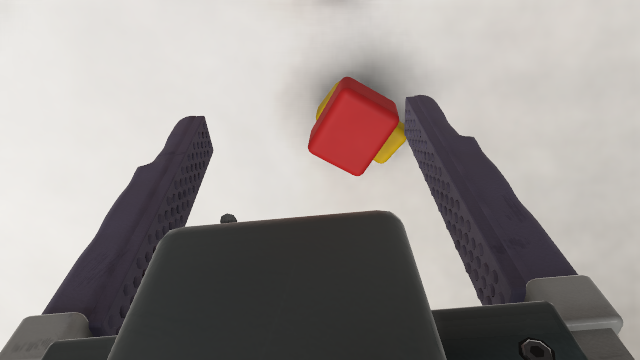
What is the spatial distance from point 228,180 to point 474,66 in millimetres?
200

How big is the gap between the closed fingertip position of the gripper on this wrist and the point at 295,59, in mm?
117

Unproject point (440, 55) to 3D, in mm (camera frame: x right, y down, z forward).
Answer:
(78, -80, 259)

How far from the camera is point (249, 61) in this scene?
271mm

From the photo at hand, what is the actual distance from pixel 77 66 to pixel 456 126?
0.270 metres

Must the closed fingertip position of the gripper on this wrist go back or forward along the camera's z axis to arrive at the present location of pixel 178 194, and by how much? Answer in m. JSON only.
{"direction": "back", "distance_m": 0.040}

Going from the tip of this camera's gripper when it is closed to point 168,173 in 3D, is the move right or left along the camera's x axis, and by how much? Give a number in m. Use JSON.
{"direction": "left", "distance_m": 0.042}

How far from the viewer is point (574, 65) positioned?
256mm

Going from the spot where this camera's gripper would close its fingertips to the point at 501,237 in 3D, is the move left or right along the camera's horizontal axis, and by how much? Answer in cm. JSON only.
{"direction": "right", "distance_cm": 4.6}

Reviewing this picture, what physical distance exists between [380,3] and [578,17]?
0.389ft

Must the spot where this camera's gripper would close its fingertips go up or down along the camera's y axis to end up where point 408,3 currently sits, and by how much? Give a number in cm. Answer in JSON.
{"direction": "up", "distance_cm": 8.4}

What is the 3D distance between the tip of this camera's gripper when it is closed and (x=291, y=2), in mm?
120

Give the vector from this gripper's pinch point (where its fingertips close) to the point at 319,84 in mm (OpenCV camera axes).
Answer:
(5, -42, 109)

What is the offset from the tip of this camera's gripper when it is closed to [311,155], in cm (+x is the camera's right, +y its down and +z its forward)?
(-0.1, 0.4, 14.0)

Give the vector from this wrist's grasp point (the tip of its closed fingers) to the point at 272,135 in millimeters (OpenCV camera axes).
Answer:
(-30, -10, 133)

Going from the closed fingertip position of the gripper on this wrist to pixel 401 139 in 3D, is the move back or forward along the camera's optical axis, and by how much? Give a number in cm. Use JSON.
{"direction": "forward", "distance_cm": 10.3}

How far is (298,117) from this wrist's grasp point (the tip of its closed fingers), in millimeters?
126

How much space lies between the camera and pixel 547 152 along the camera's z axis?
291 millimetres

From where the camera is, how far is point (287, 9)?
25.1cm

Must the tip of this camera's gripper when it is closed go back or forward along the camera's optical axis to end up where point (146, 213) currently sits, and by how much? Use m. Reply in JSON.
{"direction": "back", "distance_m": 0.057}
